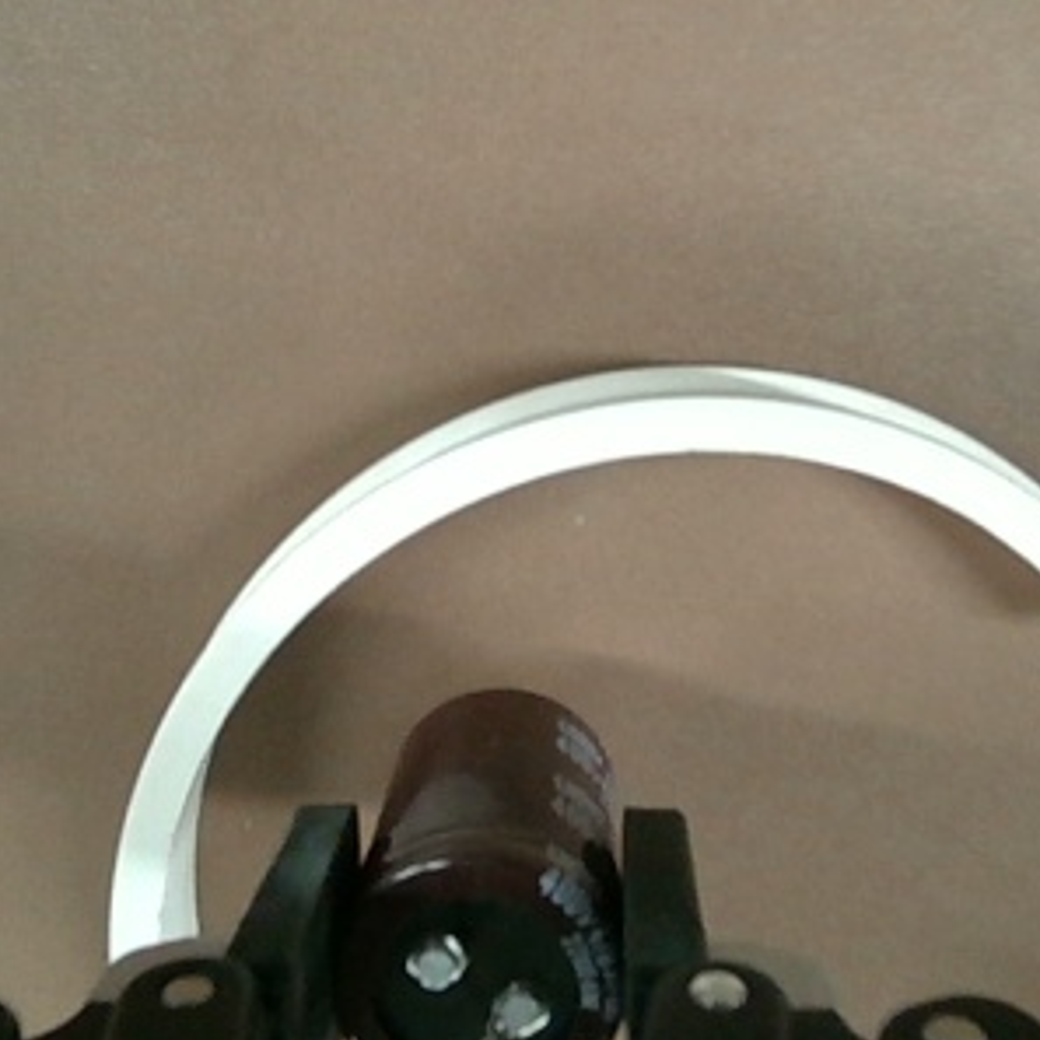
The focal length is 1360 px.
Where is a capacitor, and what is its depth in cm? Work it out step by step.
Position in the image: (477, 999)
Endpoints: (358, 901), (618, 901)
Apparent size = 618 − 358 = 260 px
True size ≈ 2.7 cm
Distance = focal length × true size / apparent size = 1360 × 2.7 / 260 = 14.1 cm
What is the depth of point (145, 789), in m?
0.177
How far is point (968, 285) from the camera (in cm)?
19.3
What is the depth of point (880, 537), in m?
0.200
